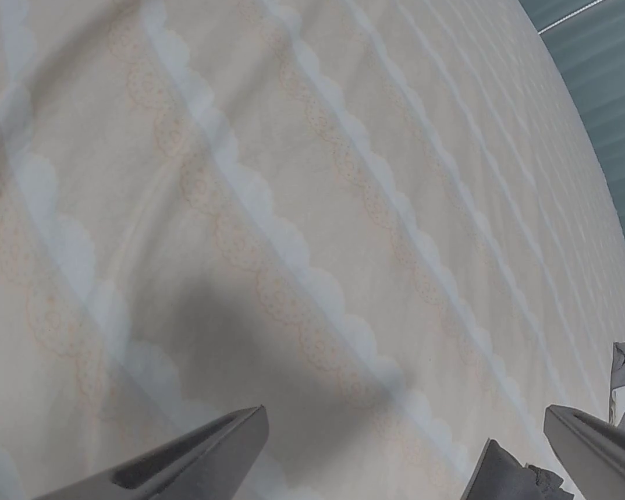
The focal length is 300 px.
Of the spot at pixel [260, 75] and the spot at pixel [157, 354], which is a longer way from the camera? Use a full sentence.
From the camera's viewpoint, the farther of the spot at pixel [260, 75] and the spot at pixel [157, 354] is the spot at pixel [260, 75].
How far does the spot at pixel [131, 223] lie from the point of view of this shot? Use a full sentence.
The spot at pixel [131, 223] is at a depth of 11.1 cm.
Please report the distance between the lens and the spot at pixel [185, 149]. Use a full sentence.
The depth of the spot at pixel [185, 149] is 12.7 cm.
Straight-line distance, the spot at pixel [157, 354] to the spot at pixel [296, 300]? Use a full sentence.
The spot at pixel [157, 354] and the spot at pixel [296, 300] sit about 6.0 cm from each other.
